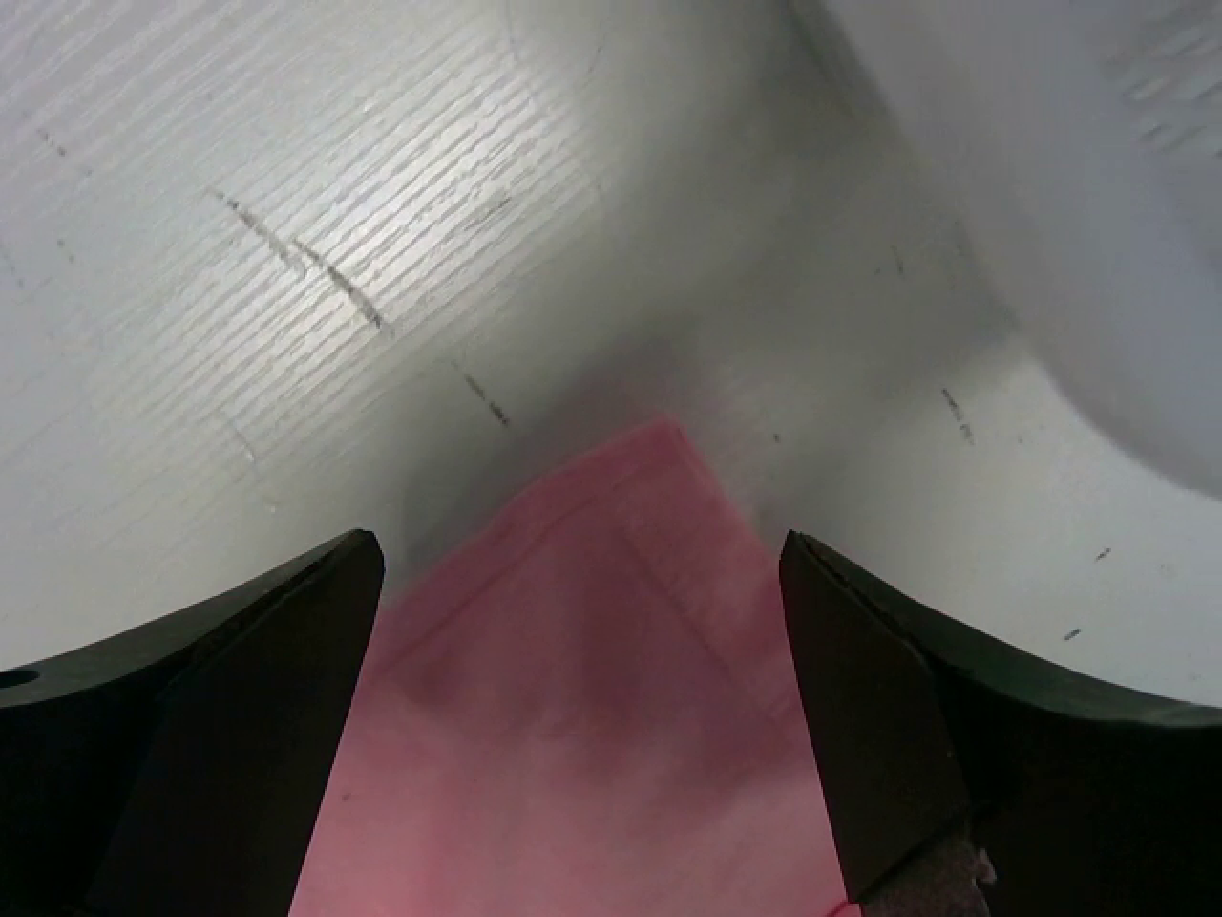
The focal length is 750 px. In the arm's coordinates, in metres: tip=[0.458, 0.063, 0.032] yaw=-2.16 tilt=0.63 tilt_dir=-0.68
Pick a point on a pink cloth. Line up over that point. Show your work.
Pink cloth: at (575, 736)
Spot straight below the gripper: (578, 523)
Error right in the picture ≈ -0.001 m
Error up in the picture ≈ -0.055 m
Picture right, in the arm's axes = (cos(yaw), sin(yaw)) = (cos(-2.16), sin(-2.16)) = (-0.556, -0.831)
Picture up, in the arm's axes = (-sin(yaw), cos(yaw)) = (0.831, -0.556)
Move = error right × picture right + error up × picture up = -0.001 × (-0.556, -0.831) + (-0.055) × (0.831, -0.556) = (-0.045, 0.031) m
Target = tip + move = (0.458, 0.063) + (-0.045, 0.031) = (0.413, 0.094) m
Distance to move = √((-0.045)² + 0.031²) = 0.055 m
Lined up before moving (within 0.02 m)? 0.055 ≥ 0.02, so no
